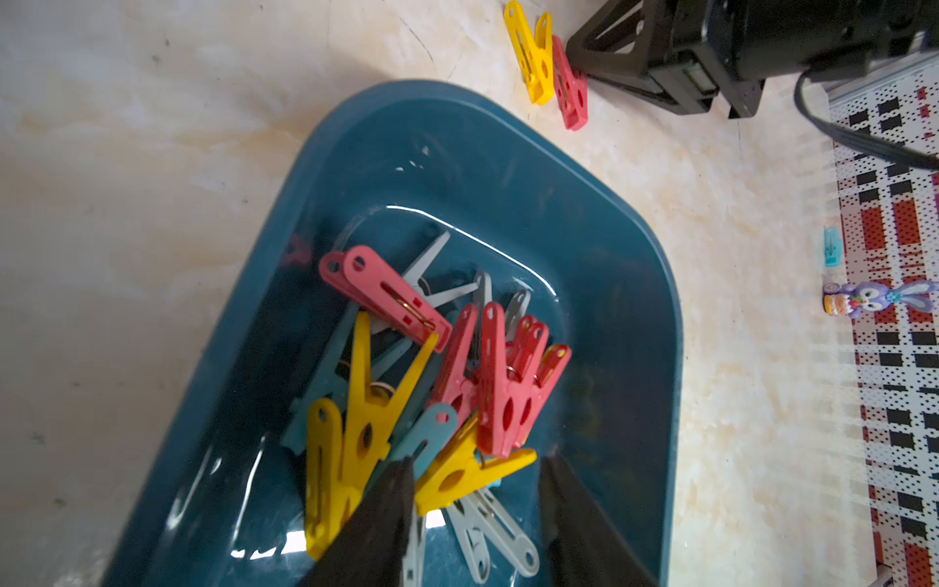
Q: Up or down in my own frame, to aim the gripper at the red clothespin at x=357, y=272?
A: up
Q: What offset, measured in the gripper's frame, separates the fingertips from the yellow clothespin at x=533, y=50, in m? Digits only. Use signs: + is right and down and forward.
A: +0.035, -0.119, +0.174
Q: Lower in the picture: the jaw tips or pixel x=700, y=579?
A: pixel x=700, y=579
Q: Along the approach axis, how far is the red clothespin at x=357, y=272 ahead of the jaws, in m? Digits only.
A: 0.034
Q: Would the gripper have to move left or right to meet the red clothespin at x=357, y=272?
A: left
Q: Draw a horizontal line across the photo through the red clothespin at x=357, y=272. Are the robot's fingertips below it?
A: yes
